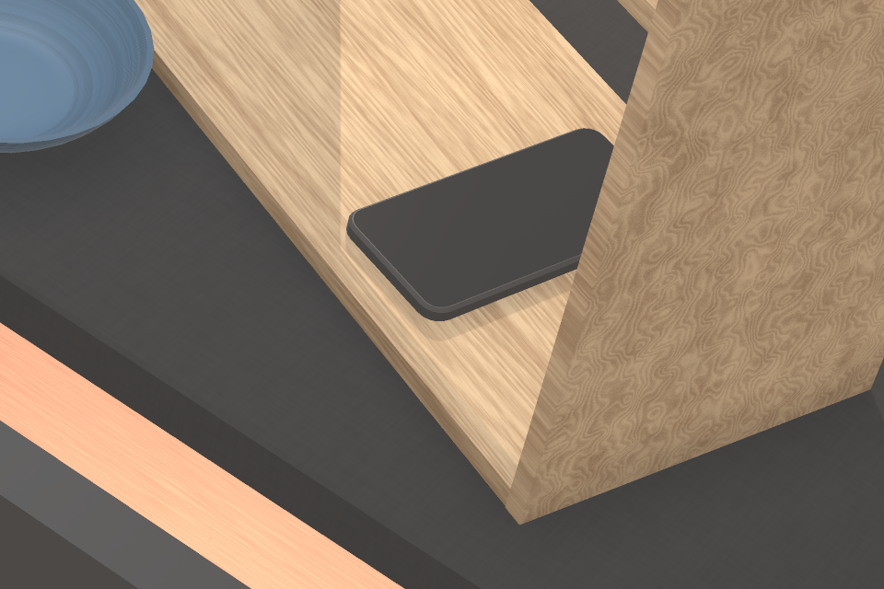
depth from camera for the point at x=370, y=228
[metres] 1.30
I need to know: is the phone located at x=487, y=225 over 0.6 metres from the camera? yep
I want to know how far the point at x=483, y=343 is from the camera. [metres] 1.28
